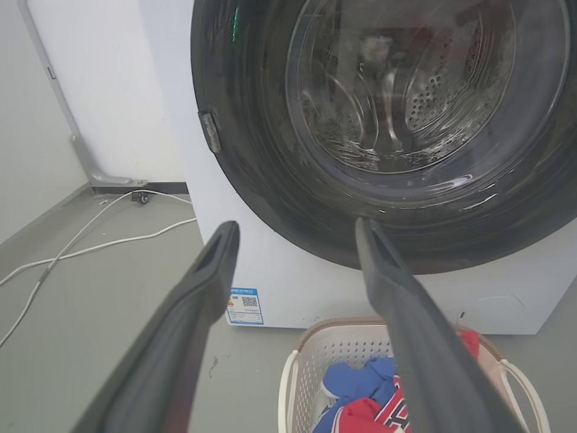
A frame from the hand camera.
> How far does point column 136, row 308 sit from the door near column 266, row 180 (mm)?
548 millimeters
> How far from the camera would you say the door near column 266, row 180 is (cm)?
36.9 centimeters
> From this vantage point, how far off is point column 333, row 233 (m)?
0.399 meters
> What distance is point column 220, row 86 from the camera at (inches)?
12.2 inches
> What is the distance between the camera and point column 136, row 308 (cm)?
72.0 centimeters
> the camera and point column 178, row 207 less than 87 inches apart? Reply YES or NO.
YES
